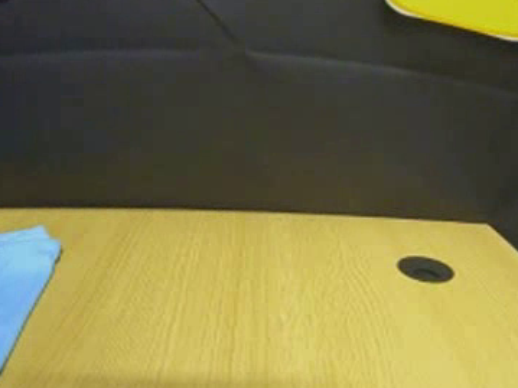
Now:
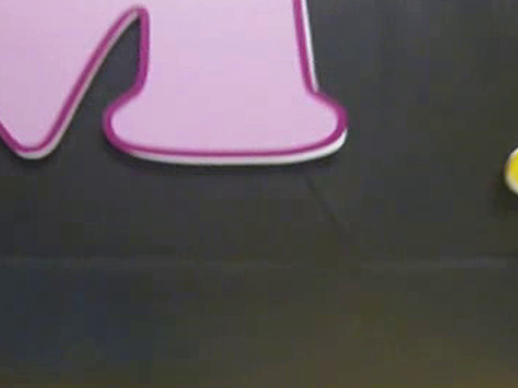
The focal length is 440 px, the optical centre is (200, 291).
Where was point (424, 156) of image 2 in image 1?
out of view
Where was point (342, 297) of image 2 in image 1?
[236, 84]
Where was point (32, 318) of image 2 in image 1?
out of view
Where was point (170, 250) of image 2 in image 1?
[95, 48]
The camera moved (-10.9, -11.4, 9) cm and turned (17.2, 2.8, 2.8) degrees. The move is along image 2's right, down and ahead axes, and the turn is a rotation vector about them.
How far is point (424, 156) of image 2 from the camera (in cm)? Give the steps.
In image 1: out of view, so can't triangulate
Depth ≈ 27.2 cm
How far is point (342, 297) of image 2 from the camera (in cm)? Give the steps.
In image 1: (236, 84)
Lens distortion: too large to triangulate
Depth ≈ 34.6 cm
